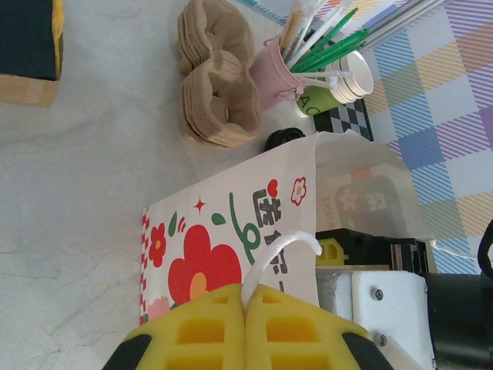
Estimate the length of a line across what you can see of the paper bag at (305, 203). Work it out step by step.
Physical size ~ 28.3 cm
Edge pixels: (141, 255), (408, 172)
Apparent size = sqrt((408 - 141)**2 + (255 - 172)**2) = 280 px
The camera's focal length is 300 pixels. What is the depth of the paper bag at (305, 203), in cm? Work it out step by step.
Depth = focal length * physical size / apparent size = 300 * 28.3 / 280 = 30.3 cm
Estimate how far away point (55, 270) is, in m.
0.299
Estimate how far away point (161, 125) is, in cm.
41.9
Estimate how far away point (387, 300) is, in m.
0.148
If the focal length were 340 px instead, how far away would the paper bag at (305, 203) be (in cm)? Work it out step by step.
Depth = focal length * physical size / apparent size = 340 * 28.3 / 280 = 34.4 cm
